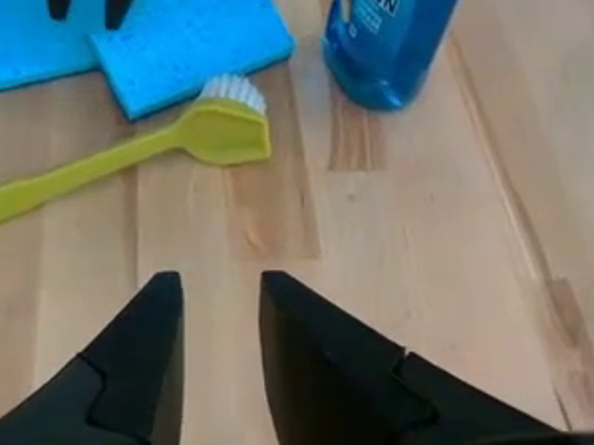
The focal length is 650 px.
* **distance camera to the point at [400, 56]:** 12.8in
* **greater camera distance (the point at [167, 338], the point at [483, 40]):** the point at [483, 40]
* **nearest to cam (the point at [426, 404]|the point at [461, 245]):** the point at [426, 404]
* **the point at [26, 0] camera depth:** 13.4in
